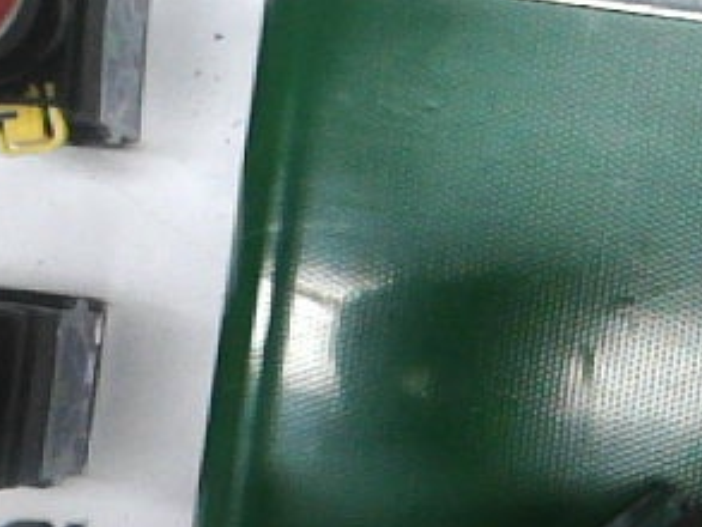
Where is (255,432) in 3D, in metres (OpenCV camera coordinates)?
(-0.014, 0.025, 0.173)

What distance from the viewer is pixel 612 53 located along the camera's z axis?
16.8cm

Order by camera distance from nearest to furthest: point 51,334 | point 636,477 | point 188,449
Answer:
1. point 636,477
2. point 51,334
3. point 188,449

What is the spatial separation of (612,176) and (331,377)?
1.97 inches

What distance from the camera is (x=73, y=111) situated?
0.710ft

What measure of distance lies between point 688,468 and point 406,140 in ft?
0.206

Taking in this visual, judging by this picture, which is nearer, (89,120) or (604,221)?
(604,221)

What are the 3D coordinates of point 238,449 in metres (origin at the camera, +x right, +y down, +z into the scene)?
(-0.016, 0.027, 0.173)

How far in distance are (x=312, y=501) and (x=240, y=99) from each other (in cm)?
10.3

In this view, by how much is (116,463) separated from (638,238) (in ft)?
0.416

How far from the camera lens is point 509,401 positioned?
168 millimetres

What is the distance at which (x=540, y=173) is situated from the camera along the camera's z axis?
16.9 cm

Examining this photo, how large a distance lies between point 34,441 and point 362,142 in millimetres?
90

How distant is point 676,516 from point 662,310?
5.1cm

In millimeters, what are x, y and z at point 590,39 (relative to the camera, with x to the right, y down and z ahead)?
(34, -32, 168)

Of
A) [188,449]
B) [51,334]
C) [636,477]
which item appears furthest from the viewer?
[188,449]

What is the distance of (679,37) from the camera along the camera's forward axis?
16.6cm

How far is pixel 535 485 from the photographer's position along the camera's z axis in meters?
0.167

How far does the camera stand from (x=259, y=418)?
0.567ft

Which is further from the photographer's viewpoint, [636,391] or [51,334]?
[51,334]

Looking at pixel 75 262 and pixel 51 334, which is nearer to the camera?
pixel 51 334

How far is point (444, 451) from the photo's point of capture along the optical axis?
16.8 centimetres

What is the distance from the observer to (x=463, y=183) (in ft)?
0.558
